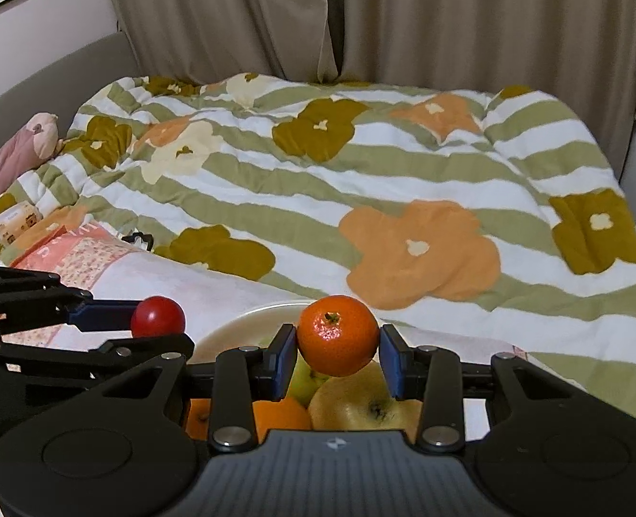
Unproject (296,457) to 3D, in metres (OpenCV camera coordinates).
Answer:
(-0.004, 0.034, 0.054)

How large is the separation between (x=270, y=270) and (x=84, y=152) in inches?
34.00

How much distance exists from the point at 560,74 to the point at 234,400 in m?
1.242

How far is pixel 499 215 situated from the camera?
0.556 m

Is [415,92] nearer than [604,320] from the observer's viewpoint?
No

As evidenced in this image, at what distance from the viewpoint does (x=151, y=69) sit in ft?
4.689

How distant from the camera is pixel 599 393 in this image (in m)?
0.313

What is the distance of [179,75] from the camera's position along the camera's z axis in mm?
1409

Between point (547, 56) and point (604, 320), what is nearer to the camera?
point (604, 320)

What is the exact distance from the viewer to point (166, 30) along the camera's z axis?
49.00 inches

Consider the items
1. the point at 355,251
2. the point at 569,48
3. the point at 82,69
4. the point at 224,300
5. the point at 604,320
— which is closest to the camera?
the point at 224,300

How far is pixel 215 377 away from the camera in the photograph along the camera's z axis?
0.274ft

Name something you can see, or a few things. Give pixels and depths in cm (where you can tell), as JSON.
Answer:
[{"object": "striped flowered quilt", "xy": [378, 184], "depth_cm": 68.5}, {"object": "mandarin", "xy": [339, 335], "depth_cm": 13.1}, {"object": "pink plush toy", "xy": [19, 155]}, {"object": "red fruit", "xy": [158, 316], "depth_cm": 17.7}, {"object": "small box", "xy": [15, 222]}]

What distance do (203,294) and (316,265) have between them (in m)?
0.266

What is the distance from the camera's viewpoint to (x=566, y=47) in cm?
74.4

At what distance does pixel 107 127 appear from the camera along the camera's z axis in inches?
41.30

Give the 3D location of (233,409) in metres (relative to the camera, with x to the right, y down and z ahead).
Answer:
(-0.018, 0.032, 0.069)

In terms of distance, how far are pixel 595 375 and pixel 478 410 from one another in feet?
0.937
